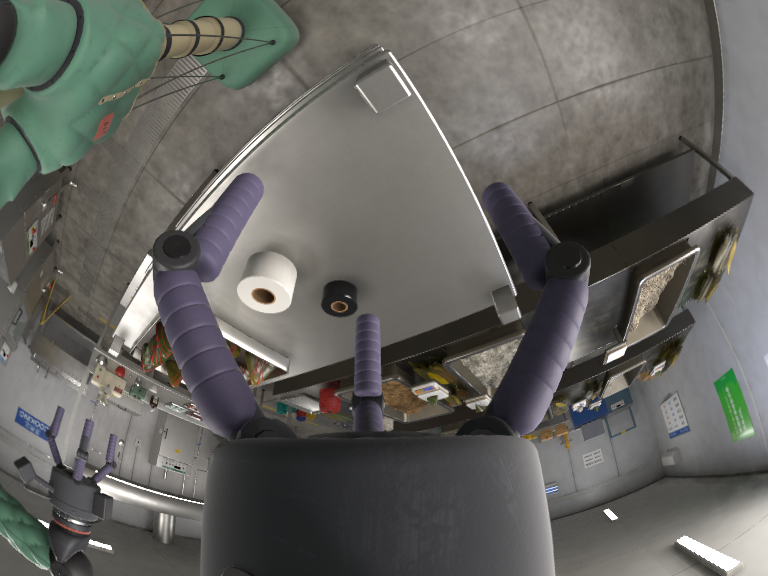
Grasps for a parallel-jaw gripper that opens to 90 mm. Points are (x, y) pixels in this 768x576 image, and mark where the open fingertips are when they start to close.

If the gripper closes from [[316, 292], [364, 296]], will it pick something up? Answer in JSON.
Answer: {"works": true}

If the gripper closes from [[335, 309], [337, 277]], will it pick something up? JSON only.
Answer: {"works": true}

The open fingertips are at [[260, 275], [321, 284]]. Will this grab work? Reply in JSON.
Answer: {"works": false, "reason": "finger_hits_object"}

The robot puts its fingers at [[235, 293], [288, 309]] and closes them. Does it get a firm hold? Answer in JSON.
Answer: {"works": false, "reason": "slips"}

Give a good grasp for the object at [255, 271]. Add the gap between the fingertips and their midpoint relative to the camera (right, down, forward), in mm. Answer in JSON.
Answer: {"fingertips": [[239, 270], [297, 288]], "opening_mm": 90, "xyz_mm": [-166, -13, 396]}

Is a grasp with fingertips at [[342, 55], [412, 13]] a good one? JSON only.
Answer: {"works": false, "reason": "misses"}

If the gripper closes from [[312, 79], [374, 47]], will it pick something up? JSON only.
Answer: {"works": false, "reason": "slips"}

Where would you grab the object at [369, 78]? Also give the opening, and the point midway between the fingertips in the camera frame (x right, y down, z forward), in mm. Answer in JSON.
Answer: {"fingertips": [[354, 99], [410, 69]], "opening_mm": 58, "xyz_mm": [-2, -181, 214]}

